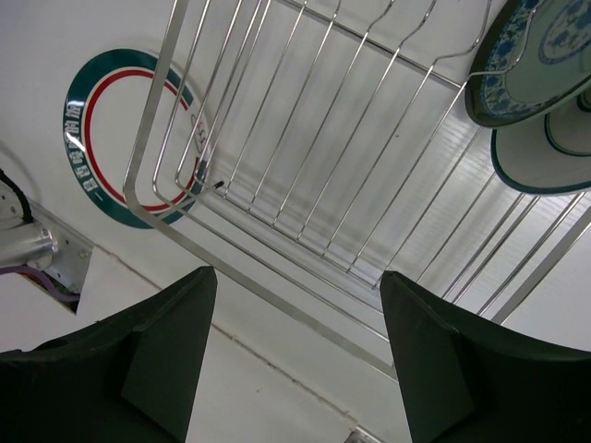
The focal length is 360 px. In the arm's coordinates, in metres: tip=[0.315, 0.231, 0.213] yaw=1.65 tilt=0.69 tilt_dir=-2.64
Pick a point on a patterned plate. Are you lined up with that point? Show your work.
Patterned plate: pixel (552, 69)
Going straight down, the gripper lands at: (370, 197)
Offset right in the picture ≈ 0.119 m
Offset up in the picture ≈ 0.099 m
Picture right, in the arm's axes = (cos(yaw), sin(yaw)) = (cos(1.65), sin(1.65)) = (-0.079, 0.997)
Picture up, in the arm's axes = (-sin(yaw), cos(yaw)) = (-0.997, -0.079)
Move = offset right × picture right + offset up × picture up = 0.119 × (-0.079, 0.997) + 0.099 × (-0.997, -0.079) = (-0.108, 0.111) m
New position = tip + move = (0.315, 0.231) + (-0.108, 0.111) = (0.207, 0.342) m
Distance to move = √((-0.108)² + 0.111²) = 0.155 m
Lined up (within 0.02 m)? 0.155 ≥ 0.02, so no
